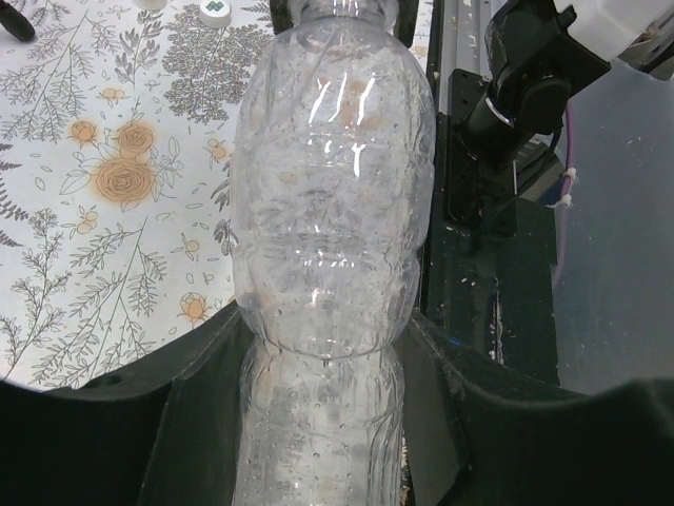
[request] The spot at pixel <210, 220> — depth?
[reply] The spot at pixel <210, 220> lies at roughly 12.6 inches from the camera.
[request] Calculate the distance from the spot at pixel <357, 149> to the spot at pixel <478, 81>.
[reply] From the spot at pixel <357, 149> to the spot at pixel <478, 81> it is 16.7 inches.
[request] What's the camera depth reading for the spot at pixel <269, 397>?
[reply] The spot at pixel <269, 397> lies at roughly 4.0 inches from the camera.
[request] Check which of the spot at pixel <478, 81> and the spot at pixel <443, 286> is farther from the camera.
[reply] Of the spot at pixel <478, 81> and the spot at pixel <443, 286>, the one farther from the camera is the spot at pixel <478, 81>.
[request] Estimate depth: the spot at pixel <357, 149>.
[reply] Along the camera's viewing axis, the spot at pixel <357, 149> is 3.9 inches out.
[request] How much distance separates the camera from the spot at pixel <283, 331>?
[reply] The depth of the spot at pixel <283, 331> is 3.9 inches.
